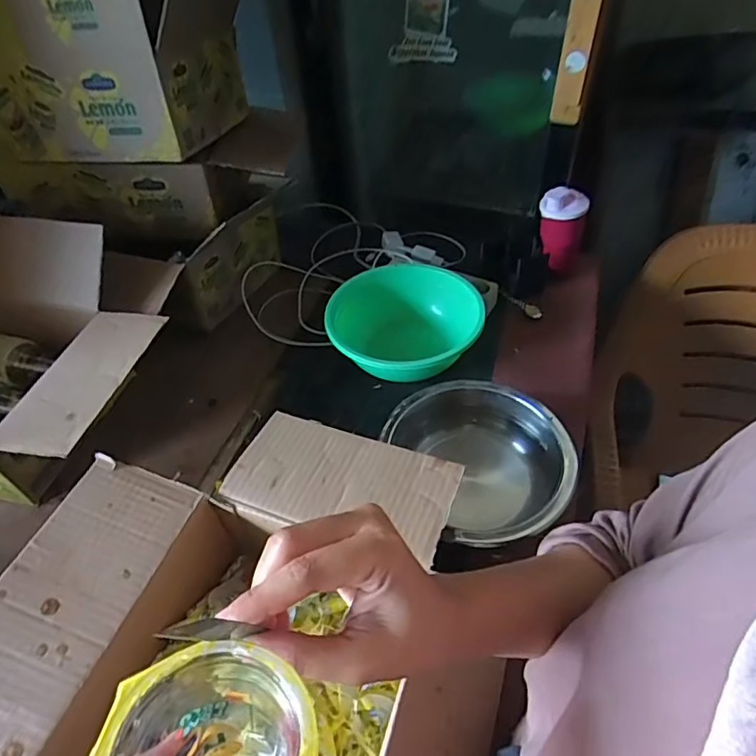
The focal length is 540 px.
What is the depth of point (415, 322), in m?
0.774
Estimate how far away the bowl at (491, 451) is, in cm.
65.7
